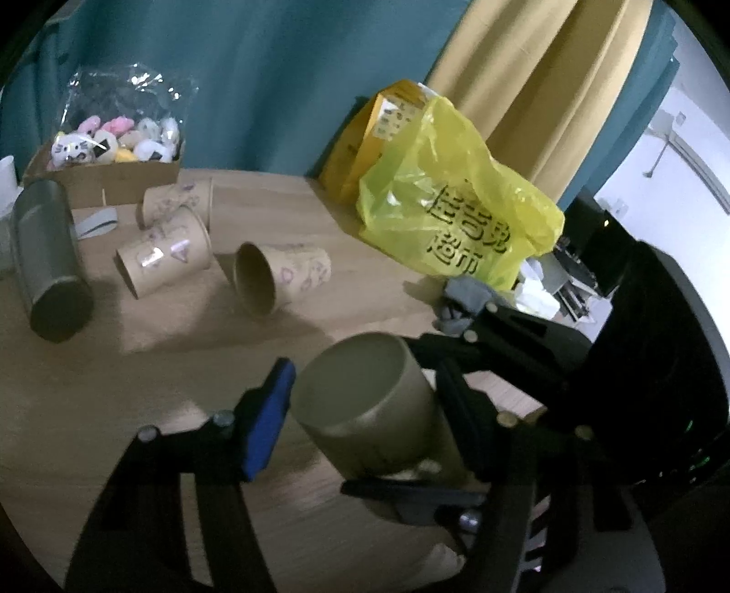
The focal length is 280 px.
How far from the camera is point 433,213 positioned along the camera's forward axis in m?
0.421

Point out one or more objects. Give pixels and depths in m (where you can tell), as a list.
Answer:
- yellow plastic bag (456, 214): 0.427 m
- grey cylinder (46, 255)

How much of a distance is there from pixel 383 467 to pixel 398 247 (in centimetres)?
37.5

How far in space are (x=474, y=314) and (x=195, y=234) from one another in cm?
35.8

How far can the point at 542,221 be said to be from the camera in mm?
343

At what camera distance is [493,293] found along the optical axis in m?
0.386

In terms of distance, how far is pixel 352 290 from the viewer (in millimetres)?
355

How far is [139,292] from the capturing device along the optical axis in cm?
18.8

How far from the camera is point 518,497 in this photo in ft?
0.149

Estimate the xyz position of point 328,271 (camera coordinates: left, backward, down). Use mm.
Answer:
(36, -297, -25)

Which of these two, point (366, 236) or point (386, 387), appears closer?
point (386, 387)

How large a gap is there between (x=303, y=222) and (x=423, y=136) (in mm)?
221

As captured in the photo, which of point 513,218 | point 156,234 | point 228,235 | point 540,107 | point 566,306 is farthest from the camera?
point 566,306

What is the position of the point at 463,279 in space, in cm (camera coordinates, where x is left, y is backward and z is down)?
(-14.4, -38.5, -2.2)

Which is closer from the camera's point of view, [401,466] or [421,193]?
[401,466]

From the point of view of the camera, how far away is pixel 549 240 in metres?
0.344

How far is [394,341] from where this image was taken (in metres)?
0.111

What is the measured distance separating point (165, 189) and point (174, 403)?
0.748ft
